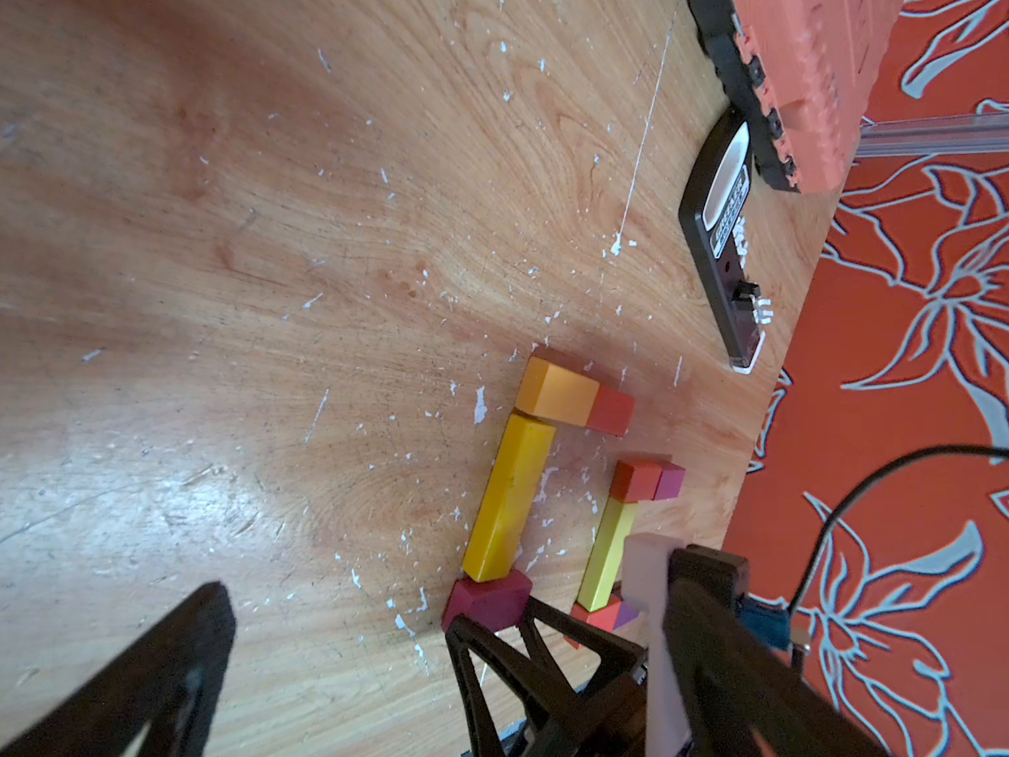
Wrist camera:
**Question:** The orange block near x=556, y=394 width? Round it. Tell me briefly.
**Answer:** 3 cm

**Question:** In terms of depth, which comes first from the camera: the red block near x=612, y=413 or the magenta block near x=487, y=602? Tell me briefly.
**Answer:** The magenta block is nearer the lens.

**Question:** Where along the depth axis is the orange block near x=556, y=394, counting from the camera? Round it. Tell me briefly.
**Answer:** It's 26 cm away.

